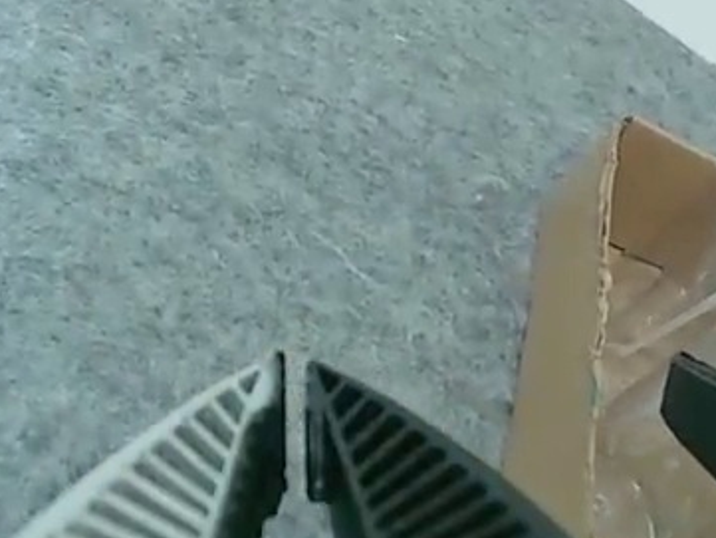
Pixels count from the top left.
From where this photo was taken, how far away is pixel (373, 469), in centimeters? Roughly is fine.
Somewhere near 11 cm.

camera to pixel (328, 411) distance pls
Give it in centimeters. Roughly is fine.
About 13 cm from the camera.

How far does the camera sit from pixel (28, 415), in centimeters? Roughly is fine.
Roughly 19 cm from the viewpoint.

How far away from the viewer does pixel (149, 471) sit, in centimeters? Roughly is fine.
Close to 11 cm.

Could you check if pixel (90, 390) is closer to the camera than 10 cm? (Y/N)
N

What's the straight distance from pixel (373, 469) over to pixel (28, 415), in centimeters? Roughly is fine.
The distance is about 11 cm.

